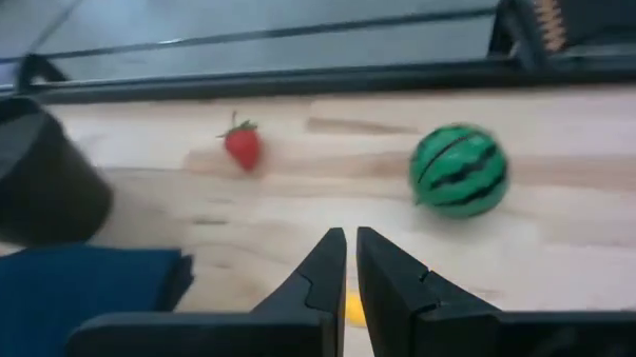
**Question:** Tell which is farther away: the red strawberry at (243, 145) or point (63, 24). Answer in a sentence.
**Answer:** Point (63, 24) is more distant.

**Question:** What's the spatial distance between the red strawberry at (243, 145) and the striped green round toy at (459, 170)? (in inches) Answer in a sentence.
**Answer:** My estimate is 7.2 inches.

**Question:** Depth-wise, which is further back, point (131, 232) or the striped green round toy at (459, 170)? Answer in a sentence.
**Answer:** Point (131, 232) is farther.

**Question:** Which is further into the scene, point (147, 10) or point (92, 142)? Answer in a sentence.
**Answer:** Point (147, 10) is the more distant one.

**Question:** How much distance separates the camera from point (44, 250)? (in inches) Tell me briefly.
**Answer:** 7.5 inches or so.

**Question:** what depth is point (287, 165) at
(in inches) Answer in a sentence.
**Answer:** Its depth is about 12.1 inches.

